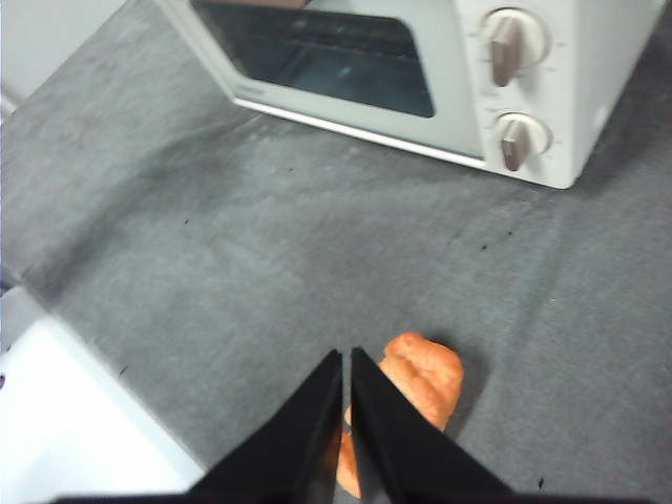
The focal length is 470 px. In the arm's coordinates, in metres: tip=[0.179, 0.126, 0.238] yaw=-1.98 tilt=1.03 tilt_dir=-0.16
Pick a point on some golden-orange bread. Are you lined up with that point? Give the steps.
Golden-orange bread: at (347, 471)
Where the gripper would land, going straight down: (475, 492)
Offset right in the picture ≈ -0.071 m
Offset up in the picture ≈ 0.010 m
Picture right, in the arm's axes = (cos(yaw), sin(yaw)) = (cos(-1.98), sin(-1.98)) = (-0.398, -0.917)
Picture up, in the arm's axes = (-sin(yaw), cos(yaw)) = (0.917, -0.398)
Move = offset right × picture right + offset up × picture up = -0.071 × (-0.398, -0.917) + 0.010 × (0.917, -0.398) = (0.037, 0.061) m
New position = tip + move = (0.179, 0.126) + (0.037, 0.061) = (0.216, 0.187) m
Distance to move = √(0.037² + 0.061²) = 0.071 m
Lined up (within 0.02 m)? 0.071 ≥ 0.02, so no
